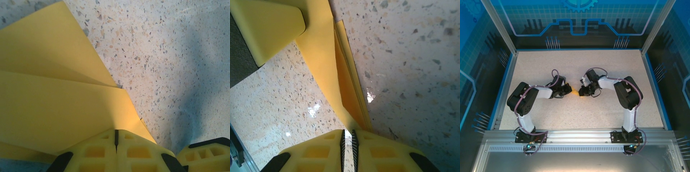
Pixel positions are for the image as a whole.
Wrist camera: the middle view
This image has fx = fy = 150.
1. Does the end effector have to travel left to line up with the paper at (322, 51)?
Yes.
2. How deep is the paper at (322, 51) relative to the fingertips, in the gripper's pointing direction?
Approx. 3cm.
